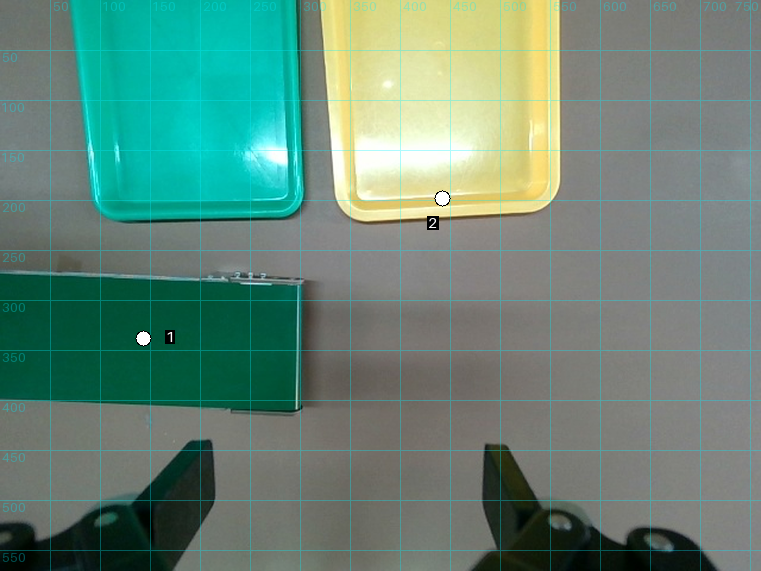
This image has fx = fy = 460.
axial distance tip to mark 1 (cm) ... 35.8
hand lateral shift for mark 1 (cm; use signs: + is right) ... -26.0
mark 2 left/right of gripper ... right
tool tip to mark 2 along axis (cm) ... 41.5
